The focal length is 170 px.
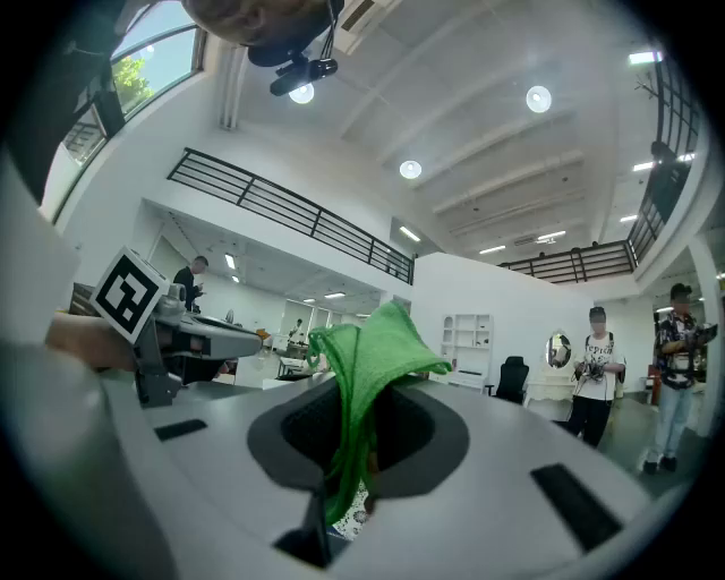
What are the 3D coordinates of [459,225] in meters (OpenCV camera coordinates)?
(3.703, -2.378, 5.878)

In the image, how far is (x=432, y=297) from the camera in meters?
3.80

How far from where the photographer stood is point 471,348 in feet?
9.00

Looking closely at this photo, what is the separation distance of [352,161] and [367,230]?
1979 millimetres

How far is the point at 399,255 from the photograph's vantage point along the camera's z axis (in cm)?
452.2

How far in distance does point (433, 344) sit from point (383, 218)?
3.38 meters

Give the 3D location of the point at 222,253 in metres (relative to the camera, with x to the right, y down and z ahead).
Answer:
(-3.432, -0.839, 3.434)

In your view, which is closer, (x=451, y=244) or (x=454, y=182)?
(x=454, y=182)

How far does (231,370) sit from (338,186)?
429.0cm

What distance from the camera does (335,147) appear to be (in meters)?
3.66

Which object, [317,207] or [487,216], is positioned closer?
[317,207]

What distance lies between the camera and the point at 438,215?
5.76 metres

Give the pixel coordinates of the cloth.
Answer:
(368, 364)

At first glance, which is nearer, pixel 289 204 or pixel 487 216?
pixel 289 204

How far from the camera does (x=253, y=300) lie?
582.5cm

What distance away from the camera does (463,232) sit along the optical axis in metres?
6.12

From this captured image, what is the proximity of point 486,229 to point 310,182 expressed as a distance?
6.30m

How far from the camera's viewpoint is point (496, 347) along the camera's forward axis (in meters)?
2.43
